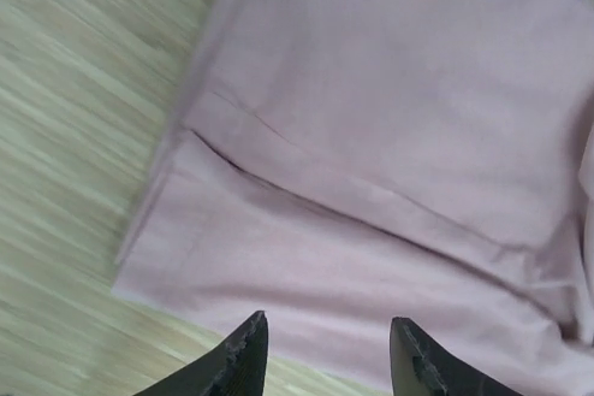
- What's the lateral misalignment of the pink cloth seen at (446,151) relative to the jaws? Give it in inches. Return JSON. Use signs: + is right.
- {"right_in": 2.2}
